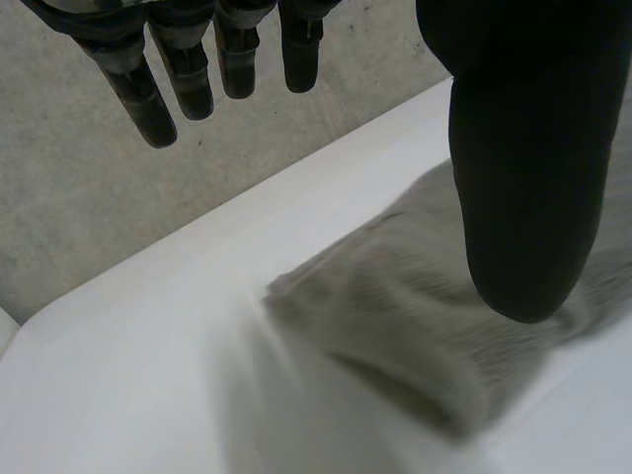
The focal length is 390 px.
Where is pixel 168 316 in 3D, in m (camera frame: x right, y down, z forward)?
(-0.154, 0.079, 0.401)

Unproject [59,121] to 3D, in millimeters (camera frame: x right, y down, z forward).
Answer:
(-346, -159, 516)

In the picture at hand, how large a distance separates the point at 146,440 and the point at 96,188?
0.41m

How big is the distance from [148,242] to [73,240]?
0.334ft

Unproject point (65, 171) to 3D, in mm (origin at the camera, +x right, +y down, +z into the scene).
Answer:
(-349, -96, 534)

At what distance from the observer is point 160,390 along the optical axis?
0.31 m

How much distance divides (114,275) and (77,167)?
0.16 meters

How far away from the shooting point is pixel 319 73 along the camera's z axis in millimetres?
633

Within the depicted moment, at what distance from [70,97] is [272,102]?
0.916ft

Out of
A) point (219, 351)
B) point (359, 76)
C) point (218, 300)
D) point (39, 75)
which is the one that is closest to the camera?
point (219, 351)

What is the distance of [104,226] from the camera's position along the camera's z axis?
57.4 centimetres

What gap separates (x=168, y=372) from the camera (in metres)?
0.33

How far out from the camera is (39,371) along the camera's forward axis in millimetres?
414

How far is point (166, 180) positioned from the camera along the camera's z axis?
0.59 metres

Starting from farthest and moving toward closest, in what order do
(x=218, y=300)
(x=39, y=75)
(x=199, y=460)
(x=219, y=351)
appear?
(x=39, y=75) > (x=218, y=300) > (x=219, y=351) > (x=199, y=460)

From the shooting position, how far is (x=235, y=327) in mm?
343

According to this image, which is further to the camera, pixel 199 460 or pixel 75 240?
pixel 75 240

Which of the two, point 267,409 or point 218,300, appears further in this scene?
point 218,300

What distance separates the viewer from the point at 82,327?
46.1 centimetres

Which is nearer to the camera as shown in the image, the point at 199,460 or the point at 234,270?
the point at 199,460

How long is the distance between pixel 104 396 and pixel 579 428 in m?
0.35

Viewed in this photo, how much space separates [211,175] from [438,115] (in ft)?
1.18

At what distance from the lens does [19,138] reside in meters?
0.50
